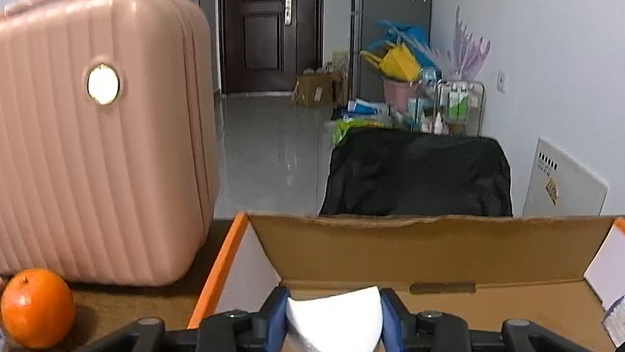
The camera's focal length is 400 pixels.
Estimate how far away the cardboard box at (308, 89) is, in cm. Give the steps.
Actual span ~ 38.9 cm
Endpoints: (294, 89), (332, 89)
Apparent span = 332 - 294 = 38 px
Distance from the camera = focal length * actual span / apparent span = 400 * 38.9 / 38 = 409.5 cm
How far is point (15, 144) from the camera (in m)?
0.23
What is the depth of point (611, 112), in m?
0.91
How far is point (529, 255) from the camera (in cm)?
31.3
